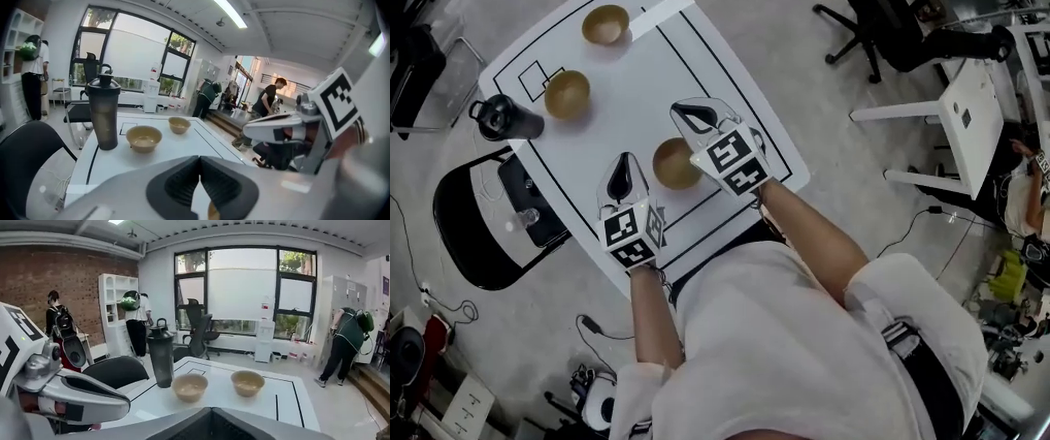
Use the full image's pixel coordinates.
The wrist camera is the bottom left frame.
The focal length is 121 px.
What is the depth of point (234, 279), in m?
2.740
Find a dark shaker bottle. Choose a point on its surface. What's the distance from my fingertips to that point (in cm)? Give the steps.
Where the fingertips would meet: at (204, 402), depth ≈ 10.7 cm
Dark shaker bottle: at (163, 351), depth ≈ 38.5 cm
Forward = object depth - fingertip depth = 38.5 - 10.7 = 27.8 cm
Right of the fingertips ≈ -15.4 cm
Down from the fingertips ≈ -3.3 cm
Distance = √(forward² + right² + down²) = √(27.8² + (-15.4)² + (-3.3)²) = 32.0 cm
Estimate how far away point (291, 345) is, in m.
2.333
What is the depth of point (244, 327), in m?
3.114
